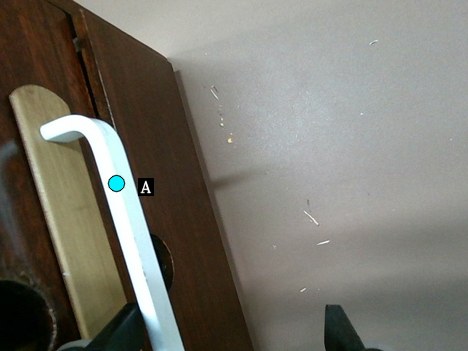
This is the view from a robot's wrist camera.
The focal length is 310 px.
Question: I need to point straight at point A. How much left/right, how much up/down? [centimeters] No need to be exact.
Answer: 5 cm to the left, 7 cm up.

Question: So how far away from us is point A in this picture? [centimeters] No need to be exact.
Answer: 13 cm.

